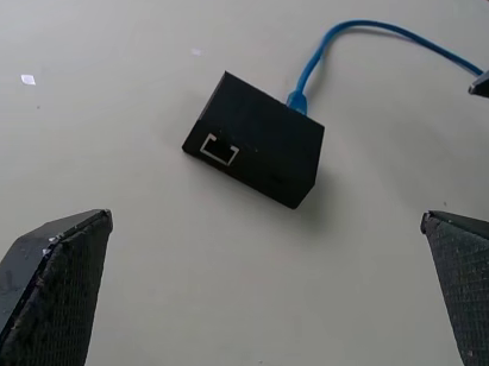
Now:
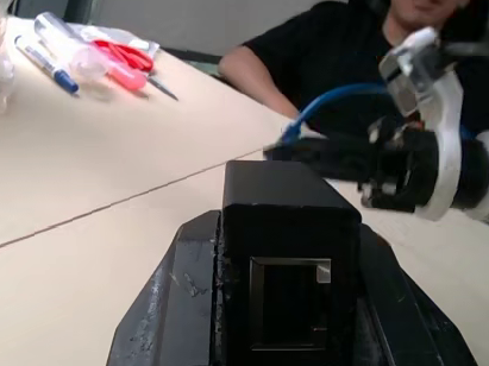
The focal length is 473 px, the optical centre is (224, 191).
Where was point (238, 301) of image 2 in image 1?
out of view
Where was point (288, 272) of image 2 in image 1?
moved
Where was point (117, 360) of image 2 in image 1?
on the gripper
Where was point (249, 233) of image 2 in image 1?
moved
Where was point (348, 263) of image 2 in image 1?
on the gripper
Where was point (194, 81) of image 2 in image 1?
out of view
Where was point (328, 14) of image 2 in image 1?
out of view
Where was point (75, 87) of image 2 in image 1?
out of view
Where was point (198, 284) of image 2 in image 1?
on the gripper
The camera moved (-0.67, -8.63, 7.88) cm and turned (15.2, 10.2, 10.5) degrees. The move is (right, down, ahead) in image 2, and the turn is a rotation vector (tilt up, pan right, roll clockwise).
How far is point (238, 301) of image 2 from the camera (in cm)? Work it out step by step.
Same point in image 1: out of view, so can't triangulate
Depth by eye ≈ 6.9 cm
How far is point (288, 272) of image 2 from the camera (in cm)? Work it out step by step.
Same point in image 1: it moved, so can't triangulate
Depth by eye ≈ 6.9 cm
